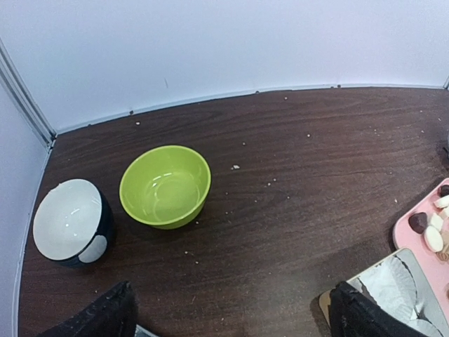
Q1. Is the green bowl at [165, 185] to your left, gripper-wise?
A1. yes

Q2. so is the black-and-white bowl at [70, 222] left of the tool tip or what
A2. yes

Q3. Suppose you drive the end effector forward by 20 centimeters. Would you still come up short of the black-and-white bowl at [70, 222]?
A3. no

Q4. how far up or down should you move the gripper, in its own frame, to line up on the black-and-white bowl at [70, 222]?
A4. down: 8.1 centimeters

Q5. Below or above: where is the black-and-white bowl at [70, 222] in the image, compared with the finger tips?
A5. above

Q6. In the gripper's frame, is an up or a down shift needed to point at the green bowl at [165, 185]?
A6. down

